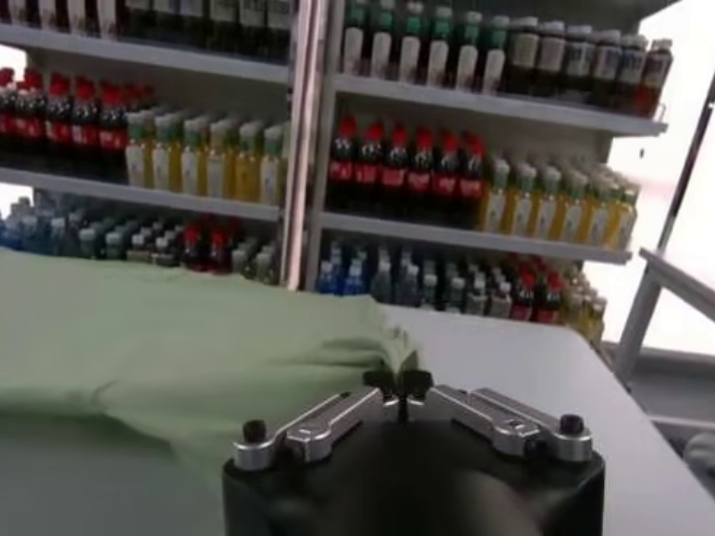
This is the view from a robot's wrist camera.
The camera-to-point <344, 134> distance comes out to 1.29 meters.
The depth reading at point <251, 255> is 1.44 meters.
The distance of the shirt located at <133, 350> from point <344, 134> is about 0.93 meters.
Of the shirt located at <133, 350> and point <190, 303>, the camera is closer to the shirt located at <133, 350>.
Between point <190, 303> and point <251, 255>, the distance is 0.86 meters.
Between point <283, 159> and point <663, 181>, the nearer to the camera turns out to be point <283, 159>.
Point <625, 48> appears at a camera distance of 1.18 meters.
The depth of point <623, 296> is 1.81 meters.
